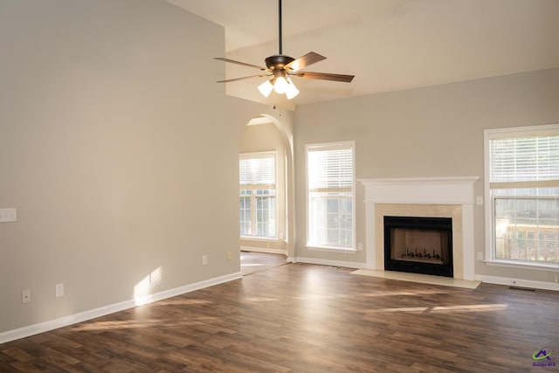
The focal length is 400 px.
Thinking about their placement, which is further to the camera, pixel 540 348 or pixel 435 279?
pixel 435 279

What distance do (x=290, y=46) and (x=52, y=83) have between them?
132 inches

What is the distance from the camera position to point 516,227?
18.1 ft

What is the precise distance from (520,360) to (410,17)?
12.9ft

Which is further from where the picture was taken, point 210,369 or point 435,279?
point 435,279

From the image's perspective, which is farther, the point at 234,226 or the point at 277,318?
the point at 234,226

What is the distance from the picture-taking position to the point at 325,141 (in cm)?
710

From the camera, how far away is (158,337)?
3.61 m

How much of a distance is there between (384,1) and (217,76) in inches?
93.6

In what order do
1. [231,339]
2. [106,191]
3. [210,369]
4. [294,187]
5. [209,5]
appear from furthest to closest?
[294,187]
[209,5]
[106,191]
[231,339]
[210,369]

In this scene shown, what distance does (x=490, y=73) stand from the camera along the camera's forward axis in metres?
5.55

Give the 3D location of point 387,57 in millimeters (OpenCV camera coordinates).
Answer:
(1541, -1847, 5785)

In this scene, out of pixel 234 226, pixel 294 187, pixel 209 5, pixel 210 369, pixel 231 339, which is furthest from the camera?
pixel 294 187

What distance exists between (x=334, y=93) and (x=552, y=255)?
394cm

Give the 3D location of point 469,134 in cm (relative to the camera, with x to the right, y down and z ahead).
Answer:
(270, -74, 575)

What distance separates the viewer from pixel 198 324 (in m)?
3.96

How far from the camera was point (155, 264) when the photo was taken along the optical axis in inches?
190

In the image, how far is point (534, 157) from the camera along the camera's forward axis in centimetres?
536

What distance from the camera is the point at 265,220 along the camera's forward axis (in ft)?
28.6

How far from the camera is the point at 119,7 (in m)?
4.43

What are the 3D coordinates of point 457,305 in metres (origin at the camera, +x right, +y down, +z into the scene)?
(1.99, 1.33, 4.54)

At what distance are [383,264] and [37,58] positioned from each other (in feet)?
17.6

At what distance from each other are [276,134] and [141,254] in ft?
14.9
